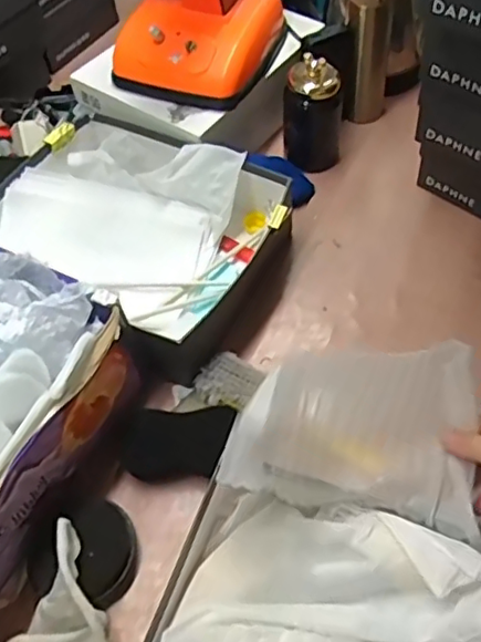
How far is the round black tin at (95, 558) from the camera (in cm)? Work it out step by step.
Opposite edges: (104, 498), (104, 611)
Physical size ≈ 10.0 cm
Size in the image = 611 - 498 = 113 px
Focal length ≈ 650 px
Distance from the camera = focal length × physical size / size in the image = 650 × 10.0 / 113 = 57.5 cm
